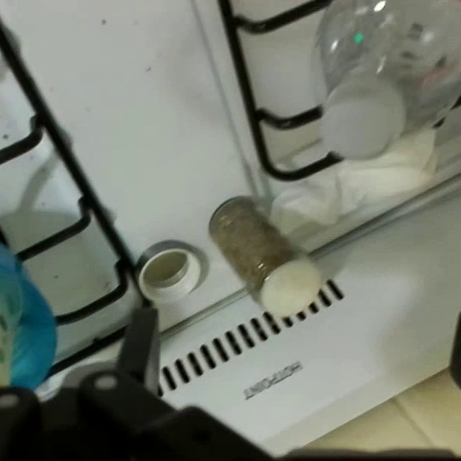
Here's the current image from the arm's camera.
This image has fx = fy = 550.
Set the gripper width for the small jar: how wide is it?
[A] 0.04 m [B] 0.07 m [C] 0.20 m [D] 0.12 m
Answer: [A] 0.04 m
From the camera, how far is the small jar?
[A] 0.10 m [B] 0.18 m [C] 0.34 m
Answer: [C] 0.34 m
